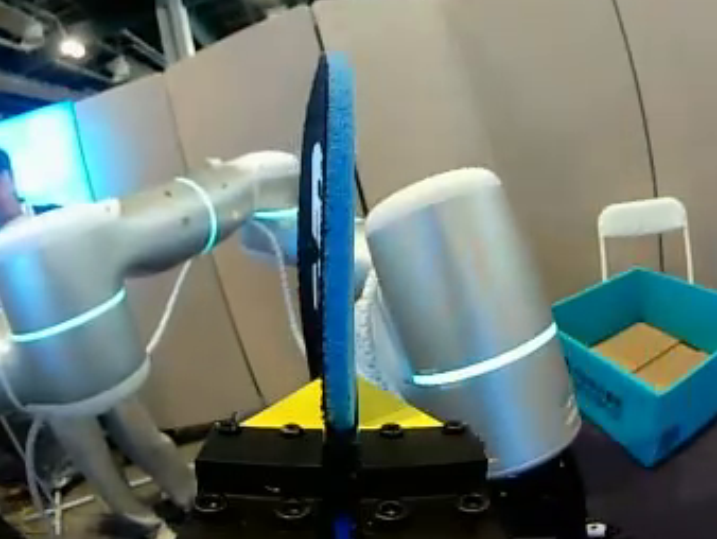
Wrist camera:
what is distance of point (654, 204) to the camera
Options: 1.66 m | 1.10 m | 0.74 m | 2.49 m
1.66 m
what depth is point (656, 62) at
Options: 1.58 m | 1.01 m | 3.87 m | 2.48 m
1.58 m
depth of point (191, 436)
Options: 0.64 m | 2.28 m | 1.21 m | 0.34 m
2.28 m
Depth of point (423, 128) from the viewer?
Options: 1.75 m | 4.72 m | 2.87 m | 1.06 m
1.75 m
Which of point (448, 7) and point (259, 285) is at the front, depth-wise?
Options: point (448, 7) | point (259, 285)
point (448, 7)
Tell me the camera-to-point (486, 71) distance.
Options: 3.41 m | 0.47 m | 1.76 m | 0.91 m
1.76 m
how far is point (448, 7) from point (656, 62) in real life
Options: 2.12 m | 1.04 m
1.04 m
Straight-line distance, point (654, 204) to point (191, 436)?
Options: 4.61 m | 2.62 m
2.62 m
